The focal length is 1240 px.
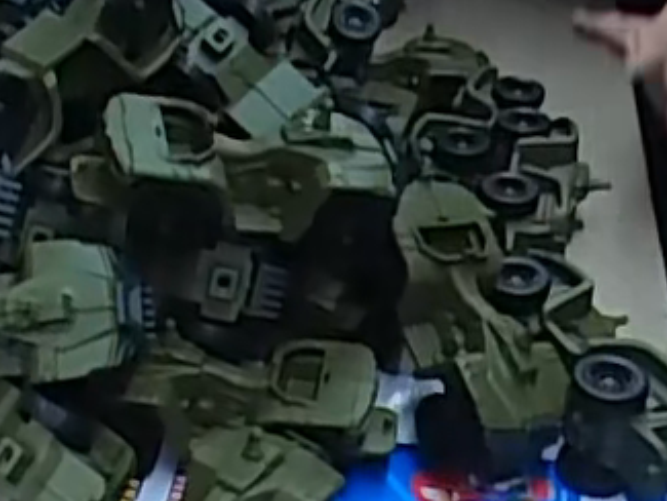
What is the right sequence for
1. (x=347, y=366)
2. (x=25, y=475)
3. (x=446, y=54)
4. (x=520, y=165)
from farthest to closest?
1. (x=446, y=54)
2. (x=520, y=165)
3. (x=347, y=366)
4. (x=25, y=475)

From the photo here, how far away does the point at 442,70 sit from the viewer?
1.104 metres

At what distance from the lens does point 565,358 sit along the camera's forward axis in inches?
30.35

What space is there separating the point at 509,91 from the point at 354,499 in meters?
0.435

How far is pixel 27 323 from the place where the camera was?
2.181 ft

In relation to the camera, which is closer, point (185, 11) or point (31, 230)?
point (31, 230)

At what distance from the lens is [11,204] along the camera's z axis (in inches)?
27.31

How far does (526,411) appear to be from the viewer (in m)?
0.736

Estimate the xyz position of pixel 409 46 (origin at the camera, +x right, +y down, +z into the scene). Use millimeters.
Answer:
(67, -182, 1108)

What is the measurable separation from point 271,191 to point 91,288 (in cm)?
12.4

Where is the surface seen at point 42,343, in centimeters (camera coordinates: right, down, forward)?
(-16.0, 5.1, 67.1)

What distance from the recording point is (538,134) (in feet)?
3.233

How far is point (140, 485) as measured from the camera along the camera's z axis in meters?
0.757

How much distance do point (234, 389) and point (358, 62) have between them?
0.384 m

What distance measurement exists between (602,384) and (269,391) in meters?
0.194

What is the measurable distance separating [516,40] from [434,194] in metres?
0.726

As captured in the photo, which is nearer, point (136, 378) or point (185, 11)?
point (136, 378)

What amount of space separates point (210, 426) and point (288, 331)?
0.248ft

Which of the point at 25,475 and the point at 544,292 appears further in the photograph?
the point at 544,292

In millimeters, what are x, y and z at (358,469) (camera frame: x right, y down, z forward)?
(14, 132, 753)

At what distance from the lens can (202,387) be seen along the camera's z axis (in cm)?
75.0

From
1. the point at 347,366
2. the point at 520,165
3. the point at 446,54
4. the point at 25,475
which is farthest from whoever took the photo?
the point at 446,54

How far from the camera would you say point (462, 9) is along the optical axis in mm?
1395
